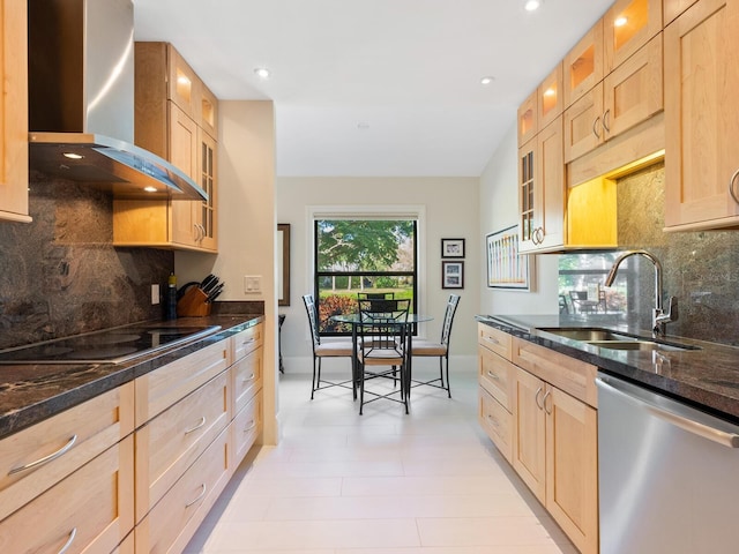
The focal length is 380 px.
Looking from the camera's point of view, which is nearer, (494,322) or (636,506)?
(636,506)

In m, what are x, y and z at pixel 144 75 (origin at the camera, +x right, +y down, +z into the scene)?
(-1.20, -1.08, 2.01)

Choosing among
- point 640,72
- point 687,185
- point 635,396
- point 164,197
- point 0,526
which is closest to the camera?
point 0,526

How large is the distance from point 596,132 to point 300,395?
10.6ft

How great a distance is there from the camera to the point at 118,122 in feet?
5.23

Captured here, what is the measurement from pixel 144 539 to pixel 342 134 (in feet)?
11.1

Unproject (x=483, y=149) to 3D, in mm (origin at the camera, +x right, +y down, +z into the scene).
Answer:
(1213, -1360, 4004)

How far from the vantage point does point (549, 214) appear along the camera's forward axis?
2273 millimetres

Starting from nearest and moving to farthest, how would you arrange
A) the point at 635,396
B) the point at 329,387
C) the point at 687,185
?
the point at 635,396 < the point at 687,185 < the point at 329,387

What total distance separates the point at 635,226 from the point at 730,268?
22.3 inches

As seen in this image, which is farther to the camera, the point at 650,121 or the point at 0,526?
the point at 650,121

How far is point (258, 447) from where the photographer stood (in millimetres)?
2564

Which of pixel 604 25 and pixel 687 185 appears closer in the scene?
pixel 687 185

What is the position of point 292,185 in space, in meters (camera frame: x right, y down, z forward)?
(-0.93, -1.11, 4.54)

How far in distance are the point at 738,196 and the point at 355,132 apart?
10.0ft

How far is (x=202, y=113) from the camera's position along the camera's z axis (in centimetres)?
242

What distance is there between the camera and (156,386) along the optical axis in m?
1.25

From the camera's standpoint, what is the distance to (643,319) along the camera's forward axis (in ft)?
6.24

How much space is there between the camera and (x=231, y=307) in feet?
8.60

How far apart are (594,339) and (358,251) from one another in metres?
3.12

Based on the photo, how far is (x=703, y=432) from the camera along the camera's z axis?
0.86 m

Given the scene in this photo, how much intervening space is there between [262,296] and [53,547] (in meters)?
1.85

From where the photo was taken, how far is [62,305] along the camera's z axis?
165 cm
